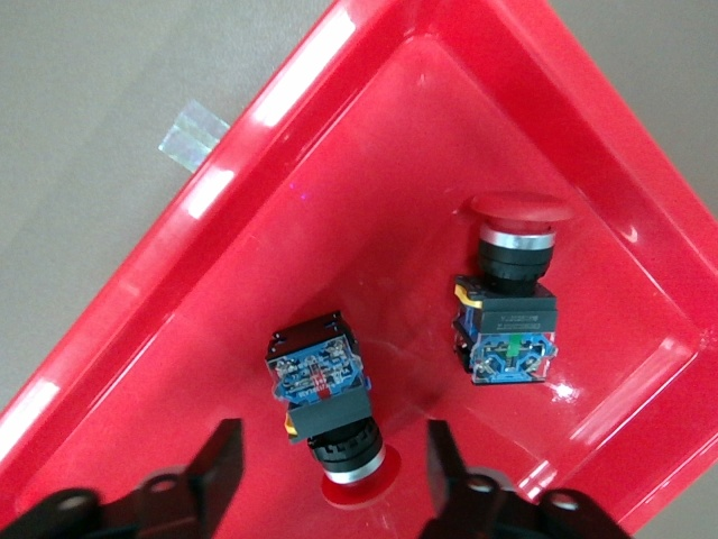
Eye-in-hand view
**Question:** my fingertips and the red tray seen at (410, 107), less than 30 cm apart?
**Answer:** yes

